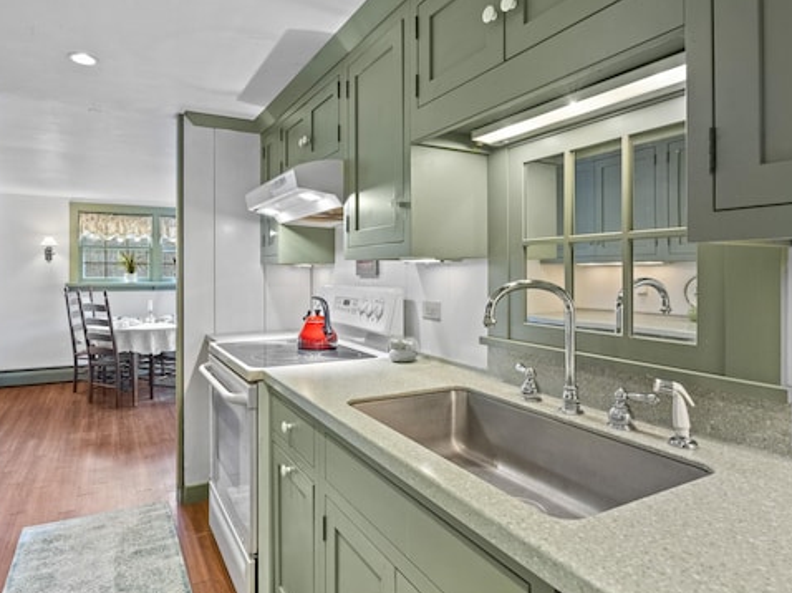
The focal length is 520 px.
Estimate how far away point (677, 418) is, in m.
1.051
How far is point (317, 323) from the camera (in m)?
2.430
